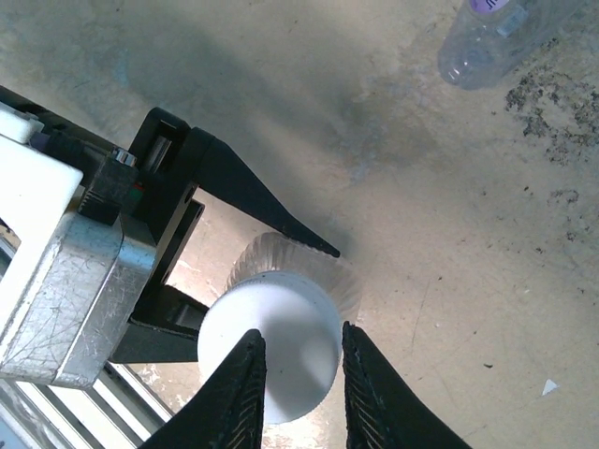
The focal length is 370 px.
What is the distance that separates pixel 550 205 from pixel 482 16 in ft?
0.534

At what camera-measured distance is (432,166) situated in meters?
0.297

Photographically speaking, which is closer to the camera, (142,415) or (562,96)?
(562,96)

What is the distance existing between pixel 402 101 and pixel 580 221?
0.169 m

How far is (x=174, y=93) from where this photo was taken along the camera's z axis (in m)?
0.316

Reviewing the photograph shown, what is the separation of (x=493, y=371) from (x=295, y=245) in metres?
0.220

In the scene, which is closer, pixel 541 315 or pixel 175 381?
pixel 541 315

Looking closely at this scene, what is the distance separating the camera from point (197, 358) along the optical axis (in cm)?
16.1

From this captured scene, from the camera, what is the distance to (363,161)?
0.988 ft

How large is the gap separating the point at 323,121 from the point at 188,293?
18.3 centimetres

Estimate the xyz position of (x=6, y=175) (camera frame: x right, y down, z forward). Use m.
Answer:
(-0.073, -0.012, 0.090)

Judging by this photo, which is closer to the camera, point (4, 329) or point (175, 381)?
point (4, 329)

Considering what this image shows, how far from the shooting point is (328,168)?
11.95 inches

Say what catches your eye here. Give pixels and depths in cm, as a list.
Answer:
- purple-labelled bottle (496, 38): 29.1 cm
- white bottle cap (282, 351): 9.6 cm

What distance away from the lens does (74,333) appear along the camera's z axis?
0.096 meters

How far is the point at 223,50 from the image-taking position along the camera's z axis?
313 mm

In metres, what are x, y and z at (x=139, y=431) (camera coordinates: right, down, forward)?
(-0.138, 0.181, 0.314)

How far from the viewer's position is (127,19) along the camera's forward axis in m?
0.321
